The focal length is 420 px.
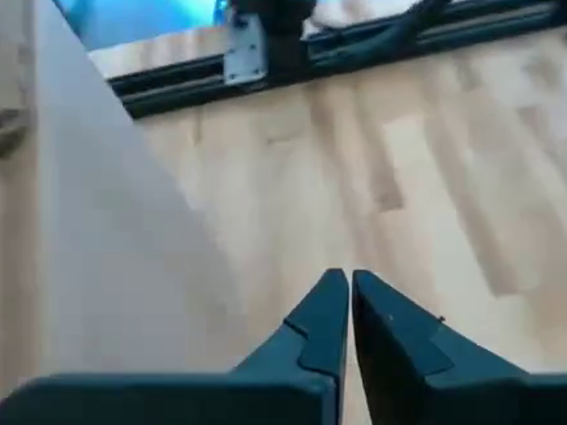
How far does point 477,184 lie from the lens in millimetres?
417

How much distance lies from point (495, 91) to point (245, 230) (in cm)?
33.1

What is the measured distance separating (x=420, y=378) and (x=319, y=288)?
3.6cm

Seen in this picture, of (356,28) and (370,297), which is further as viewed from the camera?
(356,28)

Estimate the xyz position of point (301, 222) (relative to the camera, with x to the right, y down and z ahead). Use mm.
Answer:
(20, 10, 442)

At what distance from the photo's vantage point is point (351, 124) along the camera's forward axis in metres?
0.503

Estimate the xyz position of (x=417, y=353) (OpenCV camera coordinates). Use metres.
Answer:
(0.020, 0.021, 0.062)

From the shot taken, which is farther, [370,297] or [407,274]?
[407,274]

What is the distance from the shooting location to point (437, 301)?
363 mm

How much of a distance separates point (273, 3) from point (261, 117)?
13.3 cm

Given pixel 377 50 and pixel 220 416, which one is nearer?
pixel 220 416

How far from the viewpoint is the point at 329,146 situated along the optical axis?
49.1 centimetres

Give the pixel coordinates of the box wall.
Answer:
[90, 280]

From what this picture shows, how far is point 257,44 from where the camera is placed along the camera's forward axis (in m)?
0.571

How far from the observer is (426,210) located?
414 mm

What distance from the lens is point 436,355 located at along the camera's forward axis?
6.2 cm

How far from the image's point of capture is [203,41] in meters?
0.643

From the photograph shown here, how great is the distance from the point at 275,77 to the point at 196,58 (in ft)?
0.450
